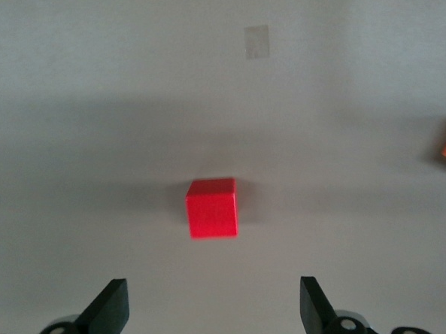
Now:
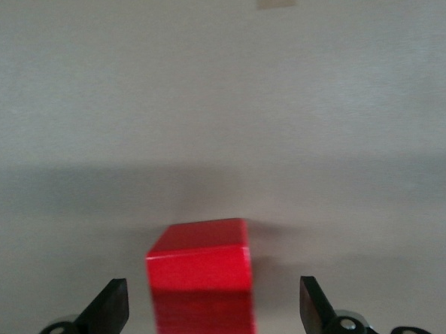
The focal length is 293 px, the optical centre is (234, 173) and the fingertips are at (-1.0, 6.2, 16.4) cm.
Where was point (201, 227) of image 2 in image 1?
[211, 182]
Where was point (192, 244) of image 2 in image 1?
[207, 192]
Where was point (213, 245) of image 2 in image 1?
[218, 193]
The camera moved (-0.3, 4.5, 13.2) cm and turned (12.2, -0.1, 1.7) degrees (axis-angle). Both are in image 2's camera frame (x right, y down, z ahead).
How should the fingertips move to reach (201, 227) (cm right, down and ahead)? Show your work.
Match in image 1: (211, 182)
Lens distortion: small
With the camera's turn undone = (211, 182) rotated by (-12.2, 0.1, -1.7) degrees = (212, 247)
Disparity in y = 247 - 227 = 20 px
Pixels from centre = 247 - 173 = 74 px
Depth = (focal length * move down - pixels from centre * move ahead) / disparity = (293 * 4.5 - 74 * 13.2) / 20 = (1318.5 - 976.8) / 20 = 341.7 / 20 = 17.1 cm
Right of the camera = (x - centre x) * depth / focal length = (201 - 234) * 17.1 / 293 = -1.9 cm
Down from the camera = (y - centre y) * depth / focal length = (227 - 173) * 17.1 / 293 = 3.2 cm
Offset = (right, down, depth) - fingertips = (-1.9, 3.2, 17.1) - (-1.0, 6.2, 16.4) = (-0.9, -3.0, 0.7) cm
Between the fingers? no
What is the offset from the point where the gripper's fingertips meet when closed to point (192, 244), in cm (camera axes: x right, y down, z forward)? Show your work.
Match in image 1: (207, 192)
Lens distortion: small
With the camera's turn undone = (207, 192) rotated by (-12.2, 0.1, -1.7) degrees = (208, 257)
Disparity in x = 208 - 192 = 16 px
Pixels from centre = 208 - 234 = -26 px
Depth = (focal length * move right - pixels from centre * move ahead) / disparity = (293 * (-0.3) - (-26) * 13.2) / 16 = (-87.9 - (-343.2)) / 16 = 255.3 / 16 = 16.0 cm
Right of the camera = (x - centre x) * depth / focal length = (192 - 234) * 16.0 / 293 = -2.3 cm
Down from the camera = (y - centre y) * depth / focal length = (244 - 173) * 16.0 / 293 = 3.9 cm
Offset = (right, down, depth) - fingertips = (-2.3, 3.9, 16.0) - (-1.0, 6.2, 16.4) = (-1.3, -2.3, -0.4) cm
Between the fingers? no
